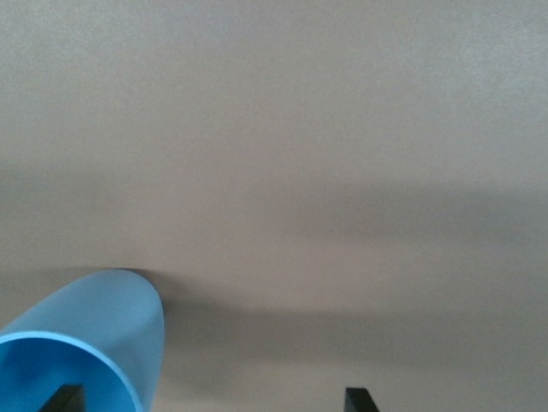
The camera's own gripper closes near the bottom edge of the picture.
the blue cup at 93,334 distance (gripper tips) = 57 millimetres
